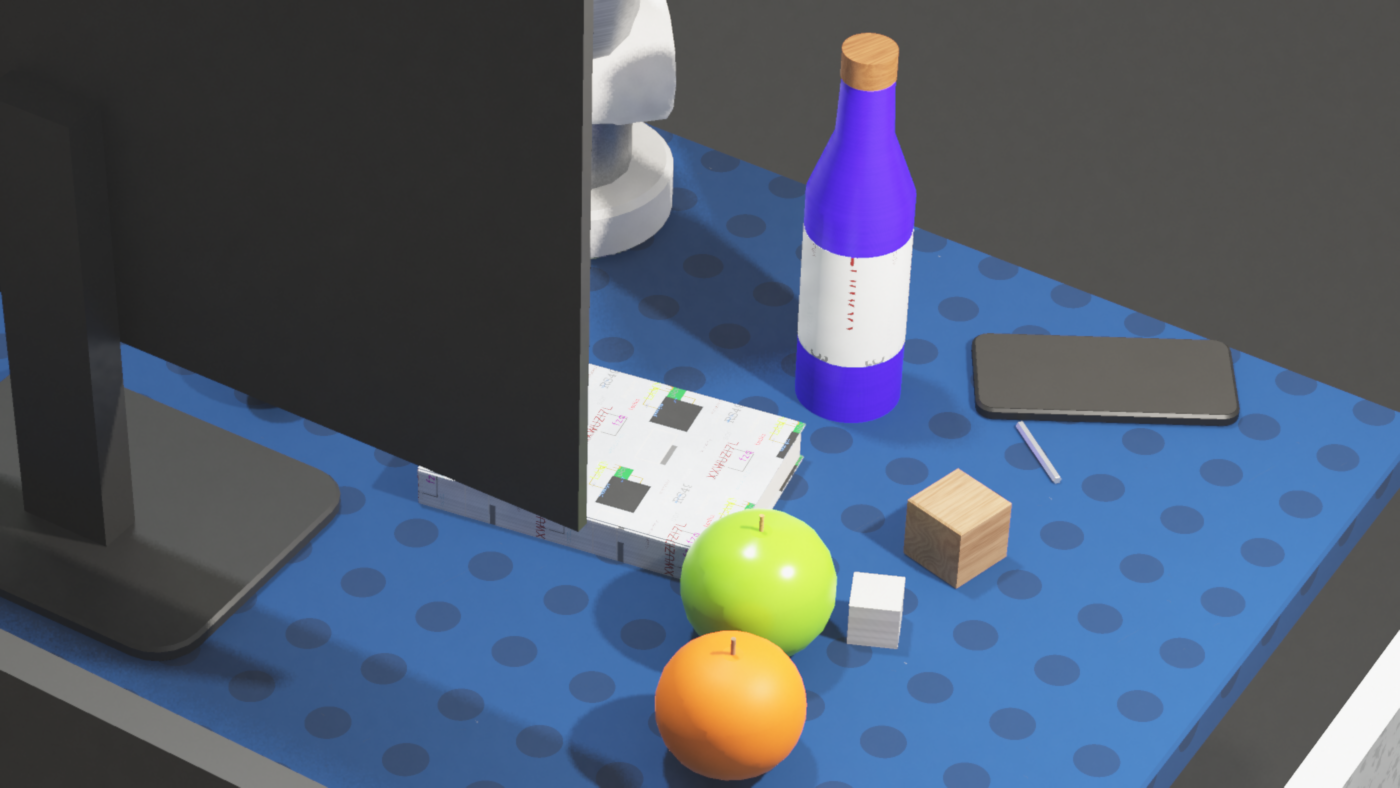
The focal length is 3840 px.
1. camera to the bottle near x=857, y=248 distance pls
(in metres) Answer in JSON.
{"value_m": 2.08}
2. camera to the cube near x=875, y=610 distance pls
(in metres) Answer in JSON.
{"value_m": 1.99}
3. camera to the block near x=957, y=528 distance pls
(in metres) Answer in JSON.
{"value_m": 2.03}
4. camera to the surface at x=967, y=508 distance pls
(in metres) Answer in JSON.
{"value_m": 2.04}
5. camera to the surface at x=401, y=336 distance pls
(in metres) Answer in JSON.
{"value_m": 1.87}
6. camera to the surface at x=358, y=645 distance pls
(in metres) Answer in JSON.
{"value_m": 2.00}
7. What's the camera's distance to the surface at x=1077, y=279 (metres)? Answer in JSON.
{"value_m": 3.43}
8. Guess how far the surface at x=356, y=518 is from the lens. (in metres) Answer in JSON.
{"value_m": 2.08}
